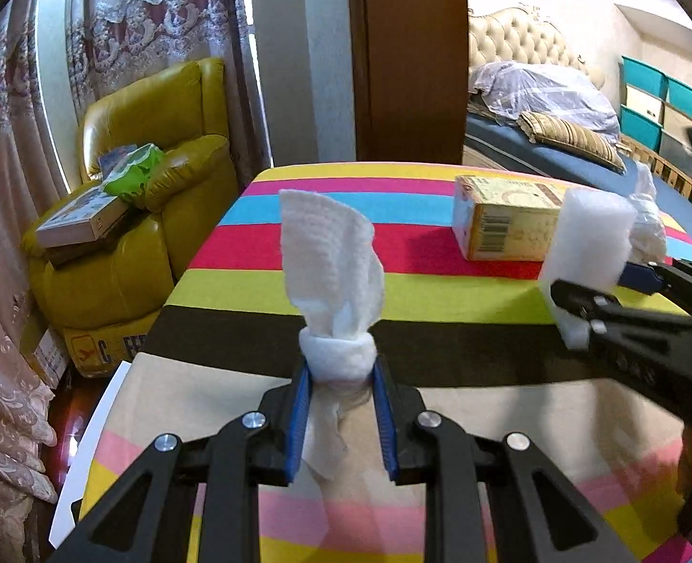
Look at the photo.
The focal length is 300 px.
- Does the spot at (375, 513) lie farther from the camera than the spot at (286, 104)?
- No.
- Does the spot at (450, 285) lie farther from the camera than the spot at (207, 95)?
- No.
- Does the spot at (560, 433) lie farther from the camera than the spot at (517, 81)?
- No.
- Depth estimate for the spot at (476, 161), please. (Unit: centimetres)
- About 137.8 cm.
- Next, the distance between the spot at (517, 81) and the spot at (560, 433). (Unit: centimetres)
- About 172.9 cm.
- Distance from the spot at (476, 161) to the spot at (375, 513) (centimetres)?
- About 163.3 cm.
